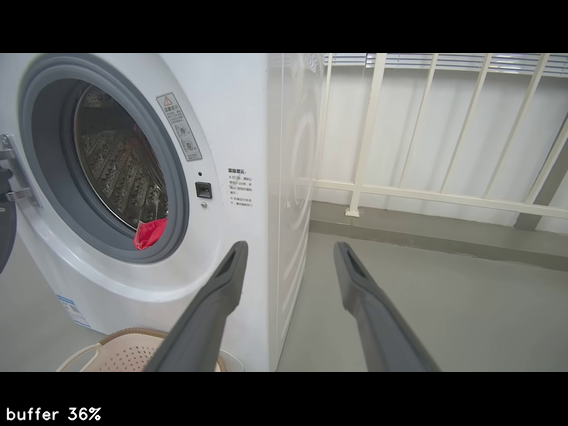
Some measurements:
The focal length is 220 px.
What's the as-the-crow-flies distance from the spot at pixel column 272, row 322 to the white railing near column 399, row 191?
about 36.2 in
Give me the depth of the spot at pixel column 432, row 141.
about 39.1 in
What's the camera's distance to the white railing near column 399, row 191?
about 40.6 in
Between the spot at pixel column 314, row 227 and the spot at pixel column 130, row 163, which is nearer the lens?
the spot at pixel column 130, row 163
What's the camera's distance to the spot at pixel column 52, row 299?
about 26.5 in
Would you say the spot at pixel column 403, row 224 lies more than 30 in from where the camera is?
yes
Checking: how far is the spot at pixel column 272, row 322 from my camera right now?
about 14.7 in
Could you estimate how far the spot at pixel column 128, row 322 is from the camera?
about 18.5 in
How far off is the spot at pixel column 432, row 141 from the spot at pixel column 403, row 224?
about 16.2 in
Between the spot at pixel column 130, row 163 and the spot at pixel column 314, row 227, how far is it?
about 30.9 in
